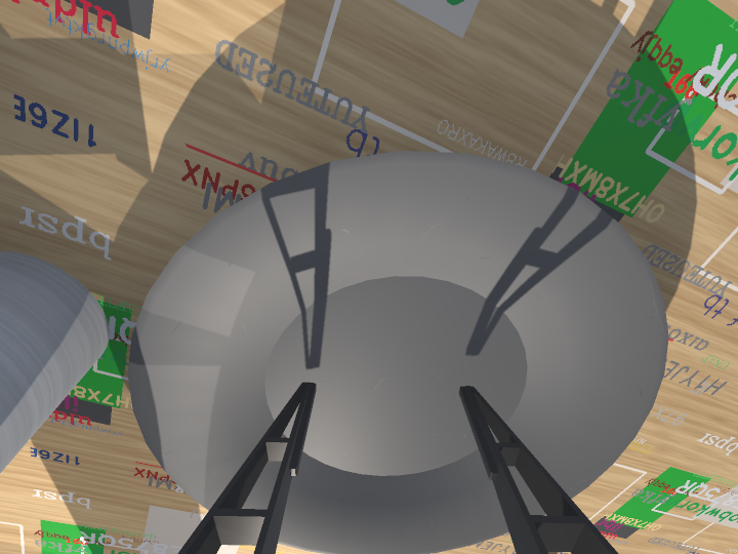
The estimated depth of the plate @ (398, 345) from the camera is 13.1 cm.
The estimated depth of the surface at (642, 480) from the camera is 18.6 cm.
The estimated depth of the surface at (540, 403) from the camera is 14.5 cm.
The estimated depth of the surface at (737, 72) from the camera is 9.6 cm.
